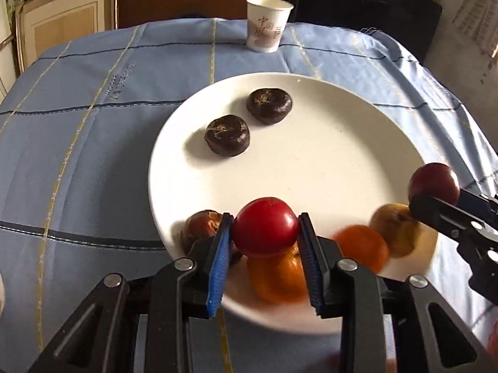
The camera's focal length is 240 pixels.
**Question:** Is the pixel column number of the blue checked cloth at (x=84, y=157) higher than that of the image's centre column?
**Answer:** no

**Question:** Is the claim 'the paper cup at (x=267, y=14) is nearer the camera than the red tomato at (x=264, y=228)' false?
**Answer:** yes

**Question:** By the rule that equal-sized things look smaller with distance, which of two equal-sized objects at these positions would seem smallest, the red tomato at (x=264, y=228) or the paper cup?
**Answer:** the paper cup

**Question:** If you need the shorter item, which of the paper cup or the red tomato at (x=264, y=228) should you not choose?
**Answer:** the paper cup

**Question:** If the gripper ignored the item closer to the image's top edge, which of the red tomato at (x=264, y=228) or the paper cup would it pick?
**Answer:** the red tomato

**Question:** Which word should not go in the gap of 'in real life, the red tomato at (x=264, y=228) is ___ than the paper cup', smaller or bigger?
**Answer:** bigger

